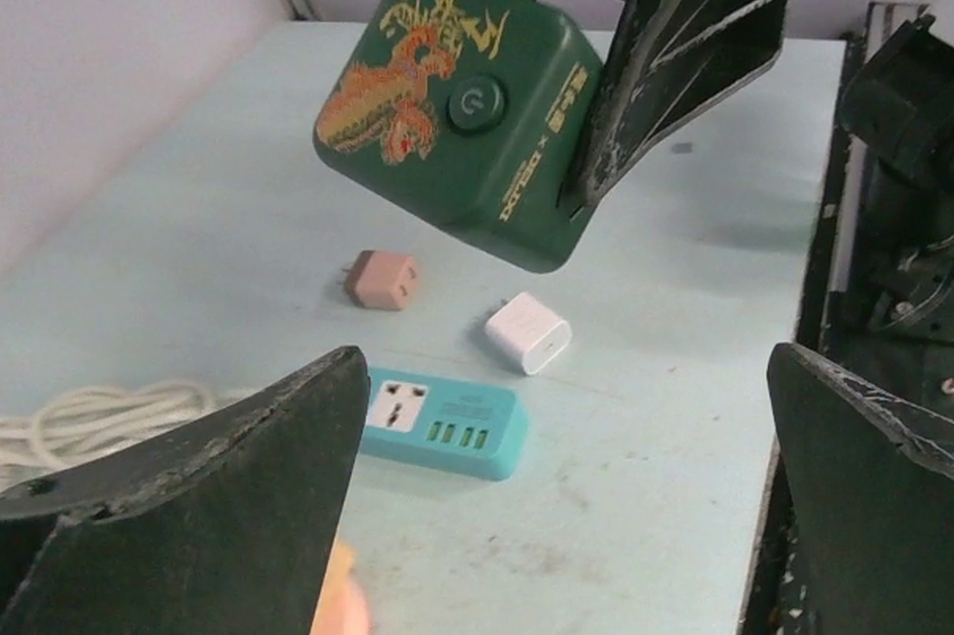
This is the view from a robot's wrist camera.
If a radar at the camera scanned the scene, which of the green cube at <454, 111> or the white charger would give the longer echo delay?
The white charger.
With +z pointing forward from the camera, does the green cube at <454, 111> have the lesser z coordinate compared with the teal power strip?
Yes.
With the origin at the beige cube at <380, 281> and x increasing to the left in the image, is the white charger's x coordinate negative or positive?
Negative.
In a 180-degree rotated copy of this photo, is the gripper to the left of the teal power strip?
Yes.
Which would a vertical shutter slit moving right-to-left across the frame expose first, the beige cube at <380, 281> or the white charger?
The white charger.
